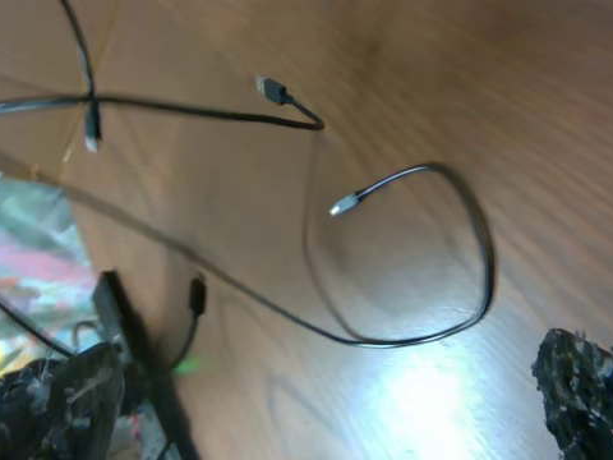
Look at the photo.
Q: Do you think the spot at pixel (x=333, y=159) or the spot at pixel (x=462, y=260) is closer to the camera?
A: The spot at pixel (x=462, y=260), I think.
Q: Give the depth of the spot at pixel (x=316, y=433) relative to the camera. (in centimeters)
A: 37.4 cm or so.
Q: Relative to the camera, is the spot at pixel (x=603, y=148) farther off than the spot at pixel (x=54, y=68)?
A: no
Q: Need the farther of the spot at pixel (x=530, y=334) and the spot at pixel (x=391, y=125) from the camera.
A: Probably the spot at pixel (x=391, y=125).
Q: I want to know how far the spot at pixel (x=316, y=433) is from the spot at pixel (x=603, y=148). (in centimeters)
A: 31.7 cm
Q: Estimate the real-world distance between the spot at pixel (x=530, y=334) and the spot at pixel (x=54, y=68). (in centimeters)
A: Around 88.0 cm.
